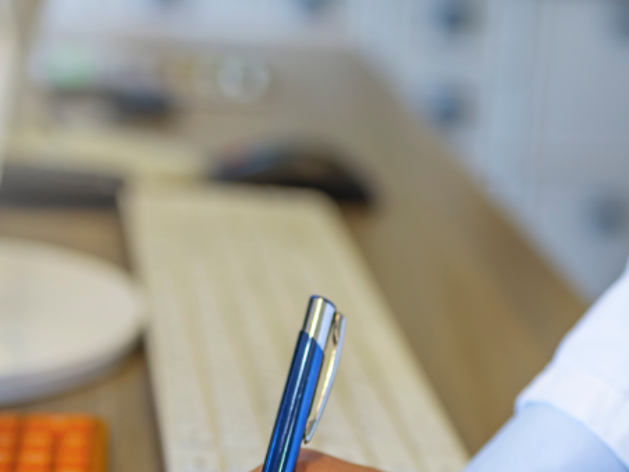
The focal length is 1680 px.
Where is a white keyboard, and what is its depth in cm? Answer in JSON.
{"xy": [253, 336], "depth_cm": 75.5}
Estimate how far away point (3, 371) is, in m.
0.68
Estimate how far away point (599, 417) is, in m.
0.58
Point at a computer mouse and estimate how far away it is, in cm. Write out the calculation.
Location: (297, 171)
Edge pixels: (221, 160), (369, 184)
Span in the image = √((369 - 221)² + (184 - 160)²) = 150 px
Actual span ≈ 9.3 cm
Depth = focal length · actual span / span in the image = 1680 · 9.3 / 150 = 104.2 cm
